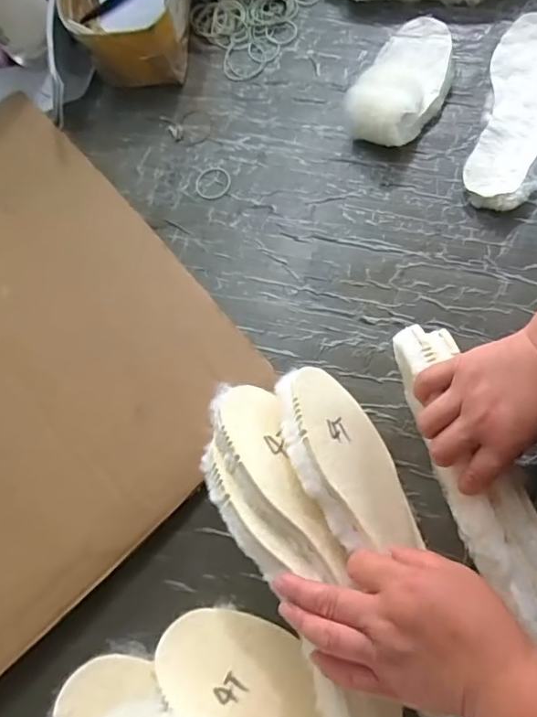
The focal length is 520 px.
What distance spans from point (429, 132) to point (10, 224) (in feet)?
1.597

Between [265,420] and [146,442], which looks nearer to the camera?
[265,420]

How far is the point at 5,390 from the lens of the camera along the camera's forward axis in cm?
56.8

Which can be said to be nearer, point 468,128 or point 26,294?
point 468,128

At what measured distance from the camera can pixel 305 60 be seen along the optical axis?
24.33 inches

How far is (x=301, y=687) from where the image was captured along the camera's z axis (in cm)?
44.8

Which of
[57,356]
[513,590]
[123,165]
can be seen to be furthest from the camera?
[123,165]

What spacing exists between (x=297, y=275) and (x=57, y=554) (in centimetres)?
32.8

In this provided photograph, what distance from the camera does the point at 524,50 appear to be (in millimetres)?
526

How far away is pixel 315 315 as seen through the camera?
537 millimetres

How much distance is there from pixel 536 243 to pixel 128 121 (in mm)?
510

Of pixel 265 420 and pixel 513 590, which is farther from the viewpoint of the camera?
pixel 265 420

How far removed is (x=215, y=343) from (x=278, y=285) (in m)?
0.088

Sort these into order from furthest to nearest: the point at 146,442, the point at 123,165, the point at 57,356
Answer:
the point at 123,165 > the point at 57,356 > the point at 146,442

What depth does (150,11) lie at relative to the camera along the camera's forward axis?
587 millimetres

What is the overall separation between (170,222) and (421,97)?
31.9 centimetres

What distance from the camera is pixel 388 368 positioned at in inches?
19.85

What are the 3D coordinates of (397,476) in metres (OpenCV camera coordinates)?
(0.119, 0.103, 0.469)

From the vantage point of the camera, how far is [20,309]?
59.9 cm

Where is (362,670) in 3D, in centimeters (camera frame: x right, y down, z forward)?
(6.5, 19.9, 35.9)

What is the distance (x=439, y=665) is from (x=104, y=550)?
0.976 feet

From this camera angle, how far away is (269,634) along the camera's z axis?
467 mm

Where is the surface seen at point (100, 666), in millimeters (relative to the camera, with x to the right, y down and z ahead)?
(-124, 235, 472)
